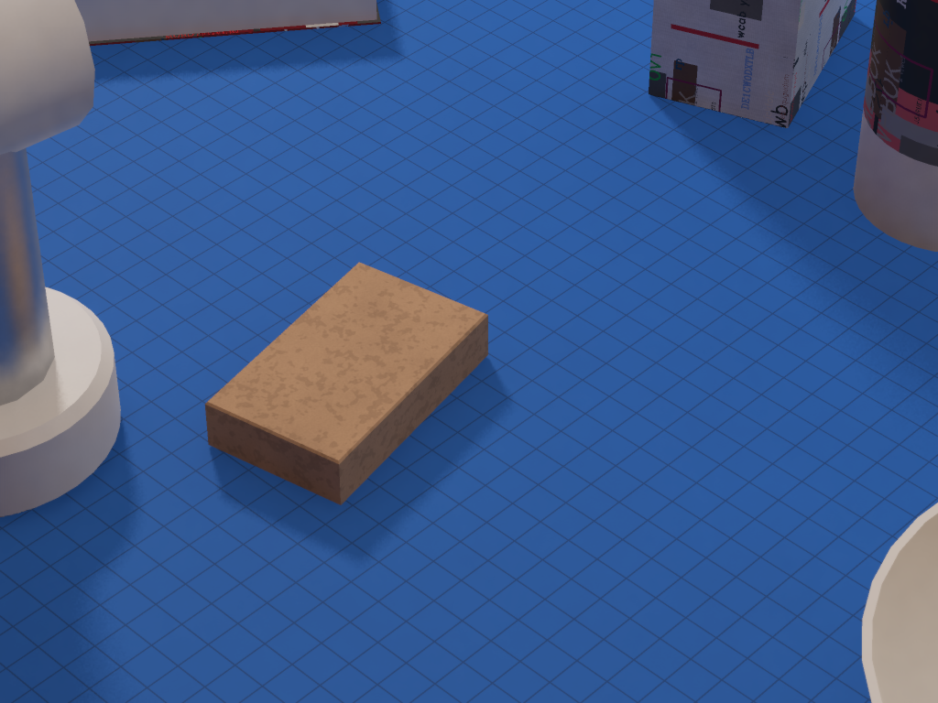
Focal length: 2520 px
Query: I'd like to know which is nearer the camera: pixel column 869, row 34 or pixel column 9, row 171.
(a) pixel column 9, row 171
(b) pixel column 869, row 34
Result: (a)
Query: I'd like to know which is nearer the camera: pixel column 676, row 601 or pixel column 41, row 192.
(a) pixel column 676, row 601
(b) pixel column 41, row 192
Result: (a)
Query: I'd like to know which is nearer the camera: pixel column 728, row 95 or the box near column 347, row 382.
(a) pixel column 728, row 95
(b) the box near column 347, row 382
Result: (b)
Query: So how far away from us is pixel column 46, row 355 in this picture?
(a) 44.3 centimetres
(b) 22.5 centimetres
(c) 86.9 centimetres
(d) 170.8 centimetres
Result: (c)
